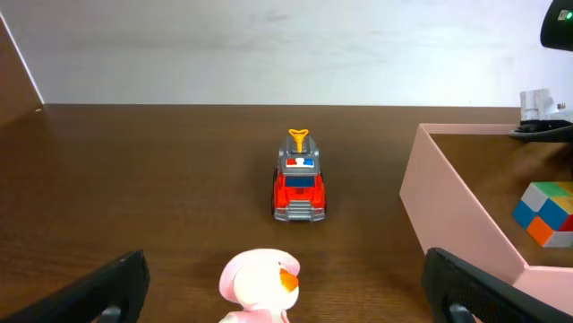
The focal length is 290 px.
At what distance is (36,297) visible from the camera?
0.872 feet

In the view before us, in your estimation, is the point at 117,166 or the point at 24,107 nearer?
the point at 117,166

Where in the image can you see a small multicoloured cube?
(546,211)

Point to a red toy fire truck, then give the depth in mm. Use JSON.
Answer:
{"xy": [300, 183], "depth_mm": 320}

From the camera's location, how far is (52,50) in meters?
0.586

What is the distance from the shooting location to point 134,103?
0.641m

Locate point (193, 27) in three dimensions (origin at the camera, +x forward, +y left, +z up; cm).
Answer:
(55.1, 17.9, 25.7)

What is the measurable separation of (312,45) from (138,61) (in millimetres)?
354

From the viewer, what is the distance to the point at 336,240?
0.322 metres

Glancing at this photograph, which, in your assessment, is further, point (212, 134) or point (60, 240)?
point (212, 134)

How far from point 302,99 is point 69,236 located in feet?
1.516

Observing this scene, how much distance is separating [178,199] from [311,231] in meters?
0.177

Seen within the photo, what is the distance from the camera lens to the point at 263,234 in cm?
32.8

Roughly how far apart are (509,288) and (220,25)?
1.929ft

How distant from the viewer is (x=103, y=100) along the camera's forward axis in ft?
2.095

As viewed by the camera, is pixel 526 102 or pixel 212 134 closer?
pixel 526 102

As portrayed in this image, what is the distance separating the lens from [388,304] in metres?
0.260

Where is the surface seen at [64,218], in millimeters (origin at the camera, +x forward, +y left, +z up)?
(350, 272, -68)

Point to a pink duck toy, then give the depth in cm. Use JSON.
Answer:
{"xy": [260, 283], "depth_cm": 22.9}

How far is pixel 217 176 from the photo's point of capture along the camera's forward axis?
419mm
